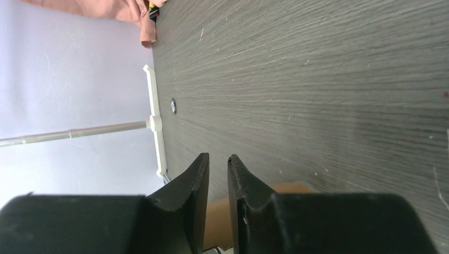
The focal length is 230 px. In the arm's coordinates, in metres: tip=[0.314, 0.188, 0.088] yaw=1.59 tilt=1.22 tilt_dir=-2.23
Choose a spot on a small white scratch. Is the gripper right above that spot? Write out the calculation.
Small white scratch: at (440, 195)
Going straight down, the gripper lands at: (306, 142)
Error right in the image ~ 0.085 m
Error up in the image ~ -0.003 m
Image right, in the arm's axes = (cos(yaw), sin(yaw)) = (cos(1.59), sin(1.59)) = (-0.019, 1.000)
Image up, in the arm's axes = (-sin(yaw), cos(yaw)) = (-1.000, -0.019)
Move = error right * image right + error up * image up = 0.085 * (-0.019, 1.000) + (-0.003) * (-1.000, -0.019) = (0.001, 0.085) m
Goal = tip + move = (0.314, 0.188) + (0.001, 0.085) = (0.315, 0.273) m
Distance to move = sqrt(0.001**2 + 0.085**2) = 0.085 m
Lined up (within 0.02 m)? 0.085 >= 0.02, so no
